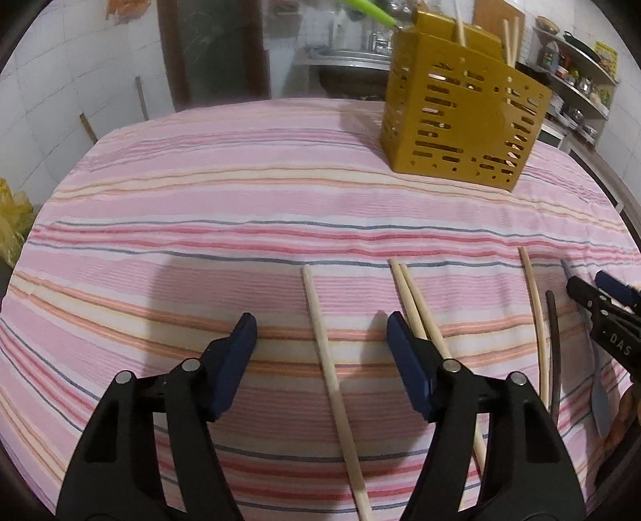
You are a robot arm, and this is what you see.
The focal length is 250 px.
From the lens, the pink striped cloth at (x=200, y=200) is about 17.4 cm away.
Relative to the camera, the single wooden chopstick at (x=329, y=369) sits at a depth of 10.8 cm.
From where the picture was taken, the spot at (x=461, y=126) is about 16.4 cm away.
